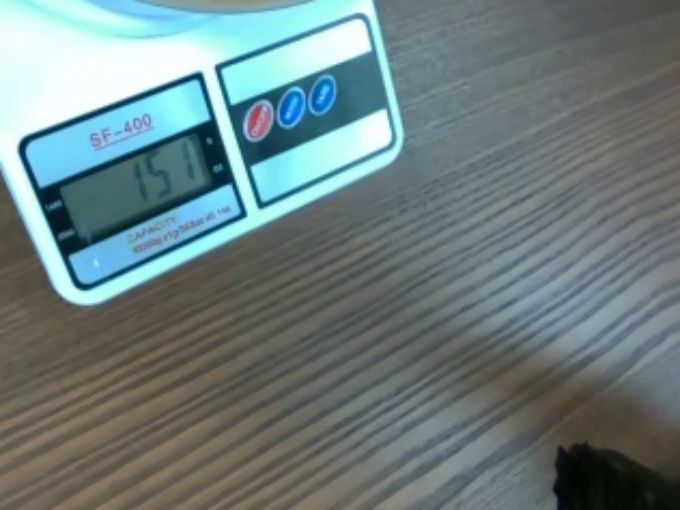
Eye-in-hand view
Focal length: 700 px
Were the photo reflected across its vertical midline, where would the display end up, right or left?
(a) left (b) right
-> b
If you push the display toward the centre of the photo, on which side of it are you, right or left?
(a) right (b) left
-> b
Which way should the gripper drift, right or left, to steer clear of the scale at (179, 123)?
(a) right (b) left
-> a
